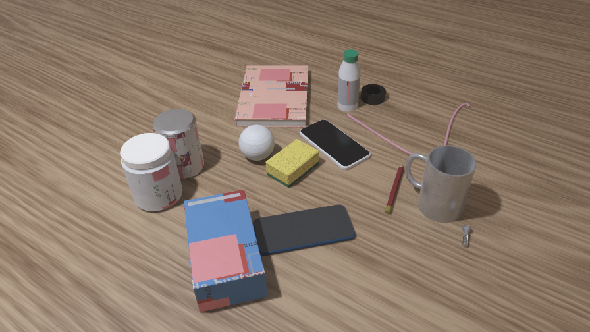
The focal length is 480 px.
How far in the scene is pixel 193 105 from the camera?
106.1 centimetres

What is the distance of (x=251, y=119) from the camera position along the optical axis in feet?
3.23

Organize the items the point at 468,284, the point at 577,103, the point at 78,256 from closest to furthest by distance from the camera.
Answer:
the point at 468,284 → the point at 78,256 → the point at 577,103

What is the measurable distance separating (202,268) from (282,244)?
0.14 metres

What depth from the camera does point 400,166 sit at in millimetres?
883

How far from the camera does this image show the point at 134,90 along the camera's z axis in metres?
1.11

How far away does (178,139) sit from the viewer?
82.0 centimetres

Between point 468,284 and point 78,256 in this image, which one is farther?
point 78,256

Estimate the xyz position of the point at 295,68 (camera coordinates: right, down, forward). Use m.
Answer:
(0.002, -0.228, 1.130)

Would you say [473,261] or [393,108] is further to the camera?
[393,108]

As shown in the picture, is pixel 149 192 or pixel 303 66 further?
pixel 303 66

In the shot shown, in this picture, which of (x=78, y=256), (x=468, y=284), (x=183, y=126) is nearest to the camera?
(x=468, y=284)

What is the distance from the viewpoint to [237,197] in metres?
0.77

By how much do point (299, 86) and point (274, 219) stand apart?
0.38 meters

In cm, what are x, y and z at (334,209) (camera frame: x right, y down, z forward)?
(6.5, 7.2, 81.0)

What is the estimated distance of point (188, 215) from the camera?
73.9 cm

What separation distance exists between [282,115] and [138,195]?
33.8cm

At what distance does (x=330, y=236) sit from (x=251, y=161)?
0.24 metres

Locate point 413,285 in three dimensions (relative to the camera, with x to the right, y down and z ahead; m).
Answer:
(0.173, 0.174, 0.705)

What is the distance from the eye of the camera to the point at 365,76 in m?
1.13

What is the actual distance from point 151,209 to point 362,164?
0.39 metres

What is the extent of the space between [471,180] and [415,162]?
0.17 m

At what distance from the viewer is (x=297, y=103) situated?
102.3cm
